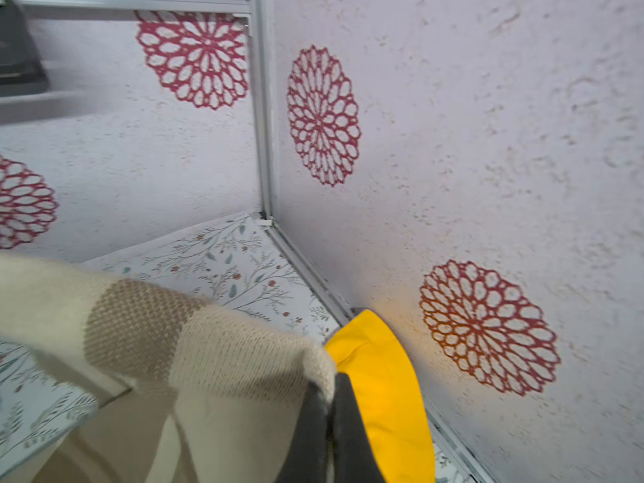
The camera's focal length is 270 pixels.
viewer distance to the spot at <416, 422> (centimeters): 40.0
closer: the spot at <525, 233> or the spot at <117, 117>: spot at <525, 233>
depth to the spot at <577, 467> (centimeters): 29.6
